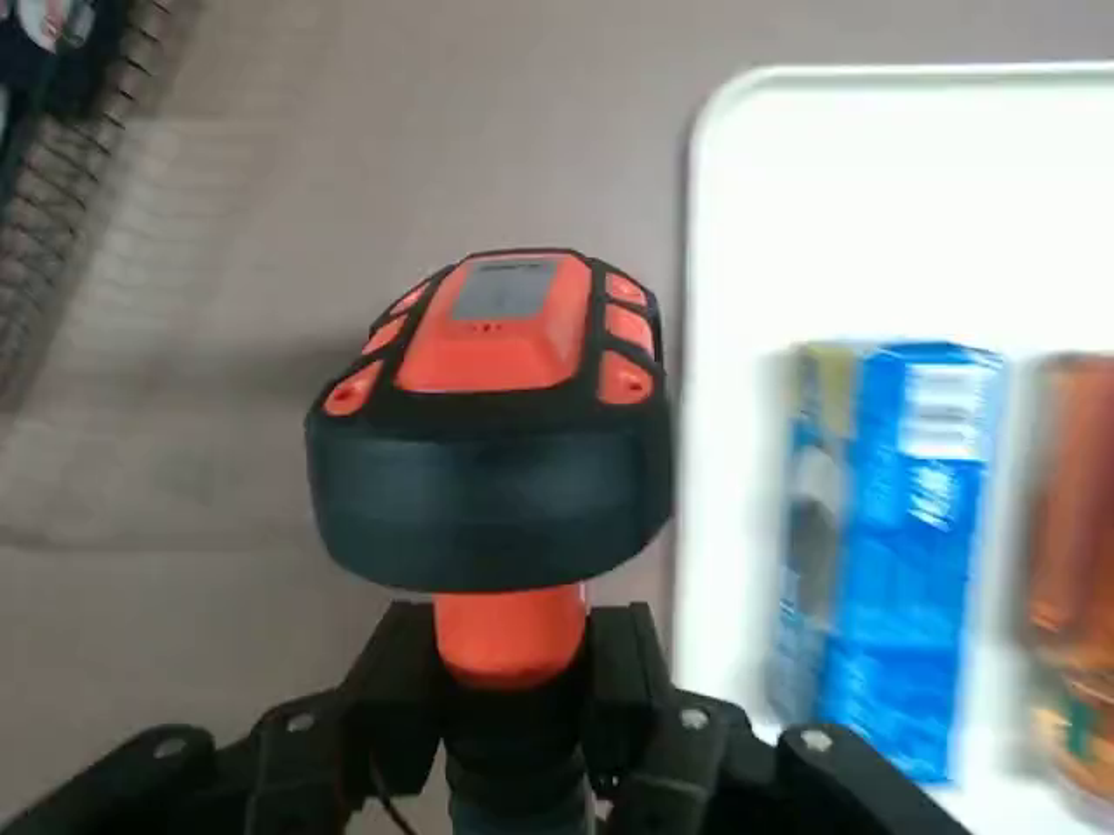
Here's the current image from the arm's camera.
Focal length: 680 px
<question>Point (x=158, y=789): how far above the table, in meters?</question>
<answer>0.226</answer>
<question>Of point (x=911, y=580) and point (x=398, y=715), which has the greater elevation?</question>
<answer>point (x=398, y=715)</answer>
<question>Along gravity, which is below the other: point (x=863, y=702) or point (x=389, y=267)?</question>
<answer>point (x=389, y=267)</answer>
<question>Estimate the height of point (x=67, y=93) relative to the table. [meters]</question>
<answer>0.029</answer>
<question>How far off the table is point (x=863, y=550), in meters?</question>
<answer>0.056</answer>
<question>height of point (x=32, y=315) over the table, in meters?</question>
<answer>0.000</answer>
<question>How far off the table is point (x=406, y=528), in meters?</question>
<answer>0.217</answer>
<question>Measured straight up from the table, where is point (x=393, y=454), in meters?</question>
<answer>0.218</answer>
